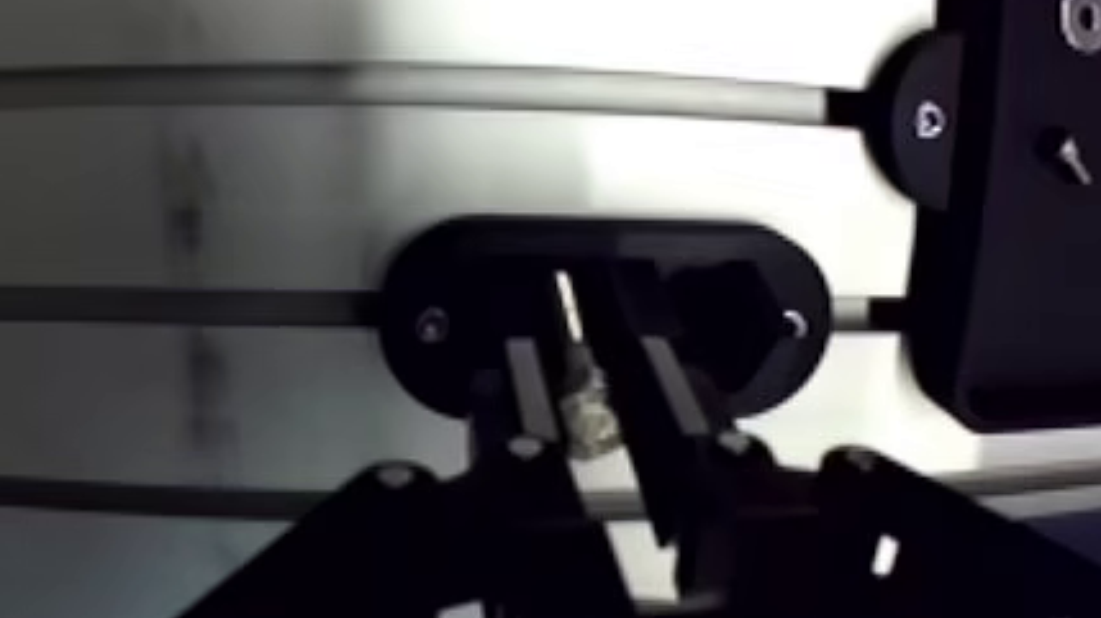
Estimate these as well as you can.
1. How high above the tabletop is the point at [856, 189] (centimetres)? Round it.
0cm.
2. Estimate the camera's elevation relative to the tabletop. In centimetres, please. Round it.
21cm.
